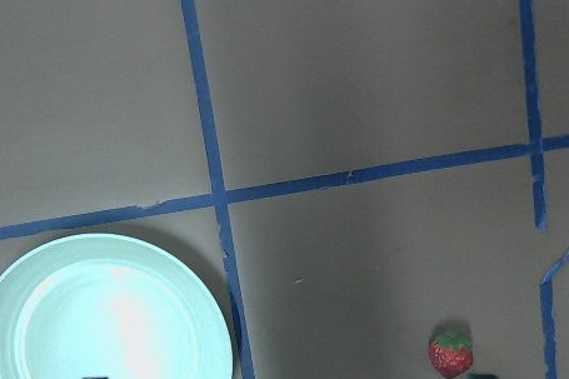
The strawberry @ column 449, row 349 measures 3.2 cm across.
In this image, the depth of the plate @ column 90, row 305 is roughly 45.6 cm.
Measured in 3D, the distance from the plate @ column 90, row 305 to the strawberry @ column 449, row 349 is 27.5 cm.
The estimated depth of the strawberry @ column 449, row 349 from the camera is 43.7 cm.
